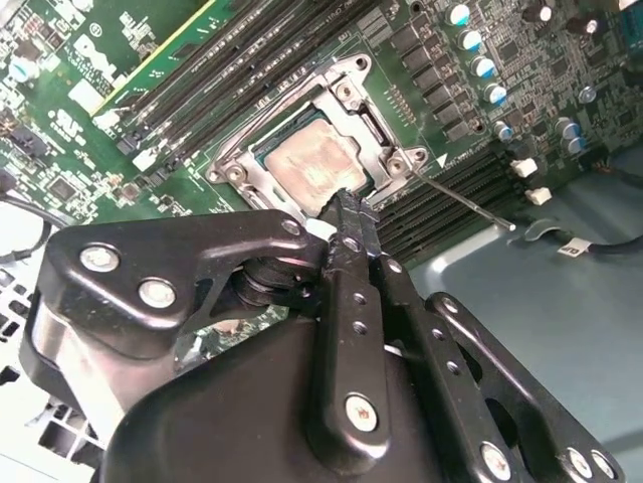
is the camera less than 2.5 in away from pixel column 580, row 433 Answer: No.
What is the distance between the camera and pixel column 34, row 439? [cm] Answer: Its depth is about 22 cm.
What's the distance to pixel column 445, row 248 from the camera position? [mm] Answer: The camera is 242 mm from pixel column 445, row 248.
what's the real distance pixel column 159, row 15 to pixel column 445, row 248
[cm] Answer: approx 19 cm
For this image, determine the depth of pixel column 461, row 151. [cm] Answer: I'd say 21 cm.
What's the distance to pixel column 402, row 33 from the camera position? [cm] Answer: It's roughly 17 cm from the lens.
